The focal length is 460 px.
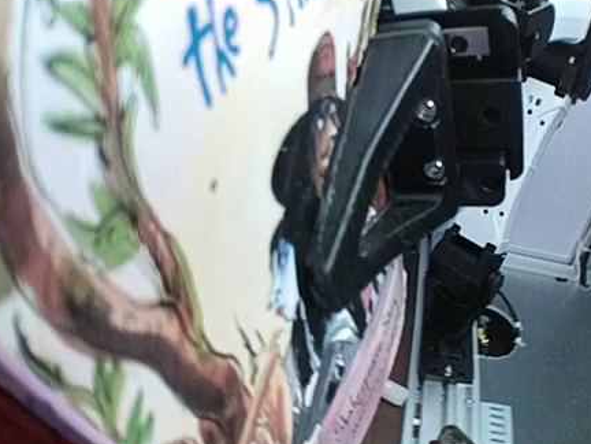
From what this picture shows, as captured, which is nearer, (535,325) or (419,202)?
(419,202)

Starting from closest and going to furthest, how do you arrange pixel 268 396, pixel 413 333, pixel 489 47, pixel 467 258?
1. pixel 268 396
2. pixel 489 47
3. pixel 467 258
4. pixel 413 333

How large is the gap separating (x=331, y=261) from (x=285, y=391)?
3.0 cm

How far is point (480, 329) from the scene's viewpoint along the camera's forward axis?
577mm

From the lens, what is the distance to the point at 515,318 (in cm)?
59.3

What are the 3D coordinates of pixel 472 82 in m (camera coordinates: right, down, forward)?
(0.060, -0.047, 0.142)

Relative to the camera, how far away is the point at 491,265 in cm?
47.6

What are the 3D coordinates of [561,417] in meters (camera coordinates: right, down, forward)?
(0.319, 0.237, 0.459)

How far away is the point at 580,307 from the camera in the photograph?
2.022 ft

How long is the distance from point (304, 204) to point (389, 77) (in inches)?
1.82

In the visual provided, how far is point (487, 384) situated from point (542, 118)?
316 mm

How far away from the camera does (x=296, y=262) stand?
0.317 feet

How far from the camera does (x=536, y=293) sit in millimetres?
643

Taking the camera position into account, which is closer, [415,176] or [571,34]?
[415,176]

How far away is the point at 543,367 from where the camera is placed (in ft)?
1.722

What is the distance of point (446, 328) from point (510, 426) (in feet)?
0.503

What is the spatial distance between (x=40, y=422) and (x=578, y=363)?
645 mm

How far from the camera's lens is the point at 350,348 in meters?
0.128

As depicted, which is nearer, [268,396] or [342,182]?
[268,396]

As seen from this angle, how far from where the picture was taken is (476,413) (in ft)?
1.548

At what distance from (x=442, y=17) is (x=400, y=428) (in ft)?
1.439

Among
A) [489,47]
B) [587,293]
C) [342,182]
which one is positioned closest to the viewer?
[342,182]

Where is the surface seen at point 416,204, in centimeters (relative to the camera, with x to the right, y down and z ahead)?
(3.9, -0.5, 14.4)
